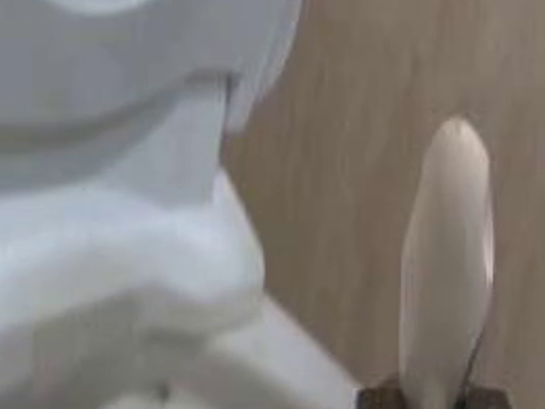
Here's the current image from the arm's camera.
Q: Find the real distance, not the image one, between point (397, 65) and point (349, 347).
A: About 30.1 centimetres, straight-line.
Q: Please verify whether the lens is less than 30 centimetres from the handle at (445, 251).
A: Yes
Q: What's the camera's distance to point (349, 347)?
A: Roughly 94.4 centimetres from the viewpoint.
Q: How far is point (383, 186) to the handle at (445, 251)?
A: They're about 71.9 centimetres apart.
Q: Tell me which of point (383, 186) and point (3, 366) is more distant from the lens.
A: That would be point (383, 186).
